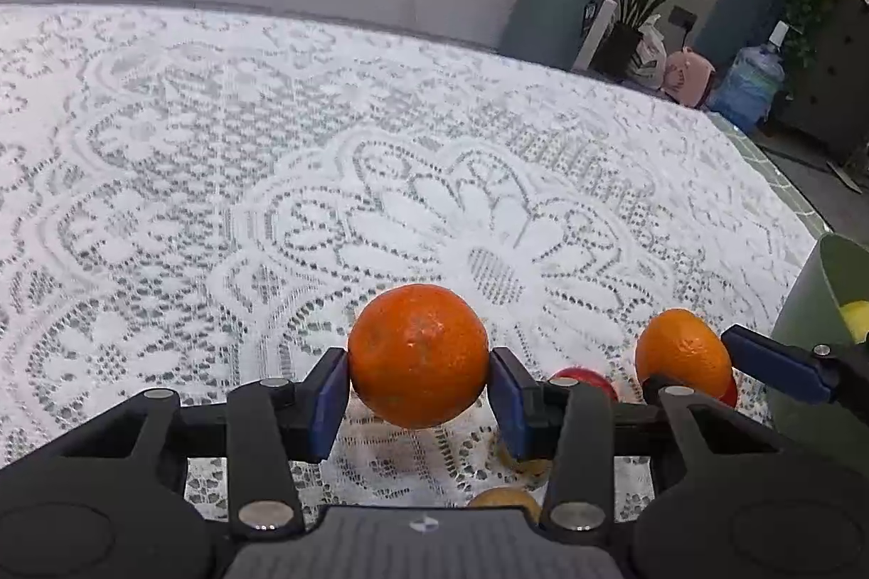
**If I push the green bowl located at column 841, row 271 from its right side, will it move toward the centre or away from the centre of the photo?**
Toward the centre.

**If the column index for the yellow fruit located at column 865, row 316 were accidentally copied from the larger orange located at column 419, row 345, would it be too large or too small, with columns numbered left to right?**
Too small.

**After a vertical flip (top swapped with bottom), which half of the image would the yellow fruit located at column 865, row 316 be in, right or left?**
Right.

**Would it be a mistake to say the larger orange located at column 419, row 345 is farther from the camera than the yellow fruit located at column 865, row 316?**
Yes.

